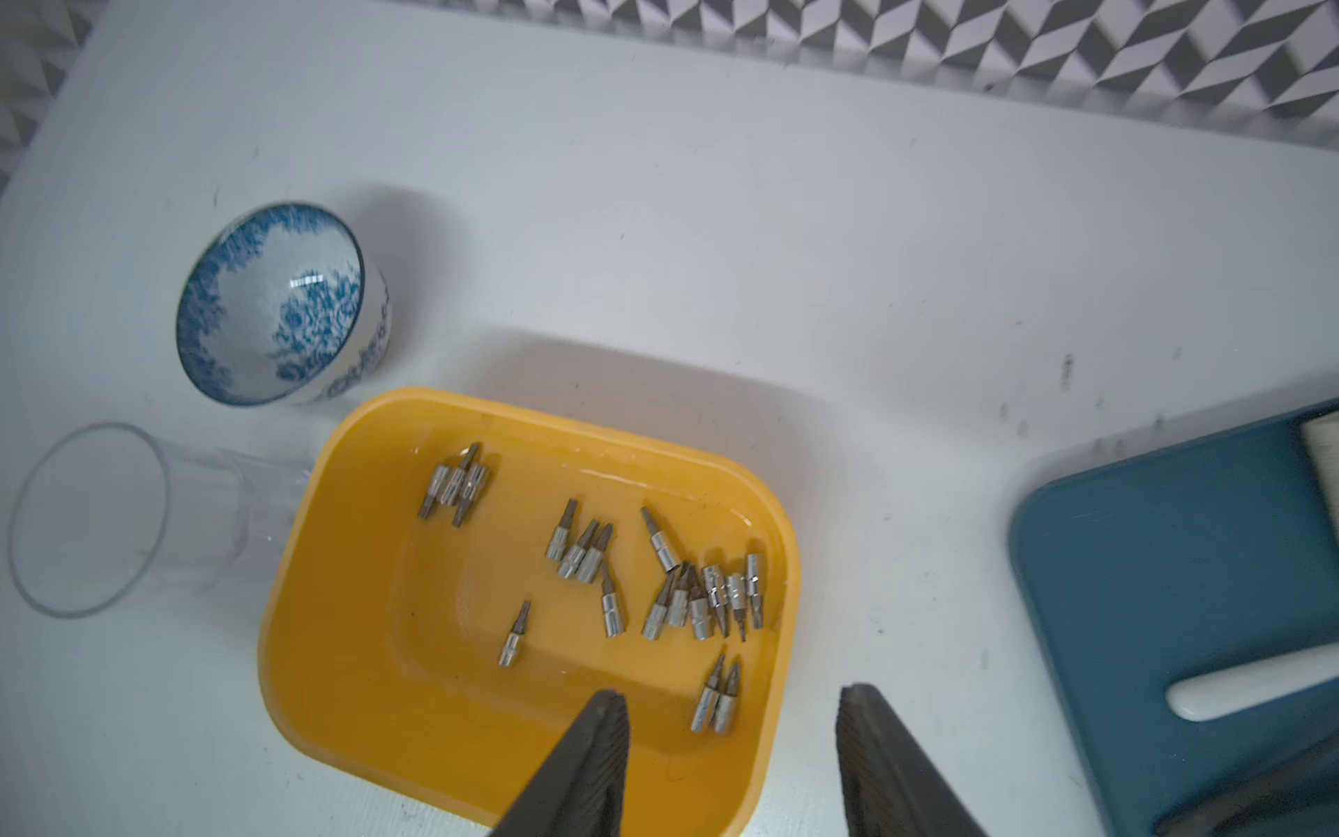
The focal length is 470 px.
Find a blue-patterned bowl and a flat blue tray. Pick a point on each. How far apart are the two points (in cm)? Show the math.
Blue-patterned bowl: at (280, 305), depth ≈ 30.6 cm
Flat blue tray: at (1159, 580), depth ≈ 24.3 cm
Difference across the image ≈ 53.3 cm
Depth difference = 30.6 - 24.3 = 6.3 cm
Straight-line distance = √(difference across the image² + depth difference²) = √(53.3² + 6.3²) = 53.7 cm
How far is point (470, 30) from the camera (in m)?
0.361
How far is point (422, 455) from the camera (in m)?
0.286
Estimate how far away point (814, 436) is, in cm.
27.8
